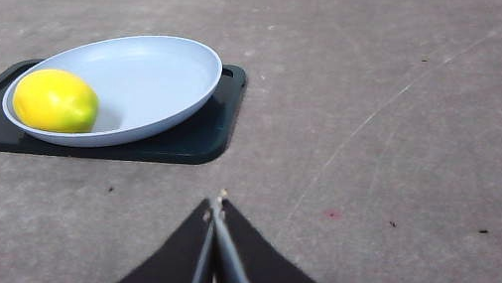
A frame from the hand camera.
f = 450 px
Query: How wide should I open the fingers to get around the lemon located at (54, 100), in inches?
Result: 2.5 inches
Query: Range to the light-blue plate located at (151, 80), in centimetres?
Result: 44.8 centimetres
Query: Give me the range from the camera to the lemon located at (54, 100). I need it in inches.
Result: 13.7 inches
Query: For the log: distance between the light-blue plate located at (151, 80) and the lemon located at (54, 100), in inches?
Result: 4.7 inches
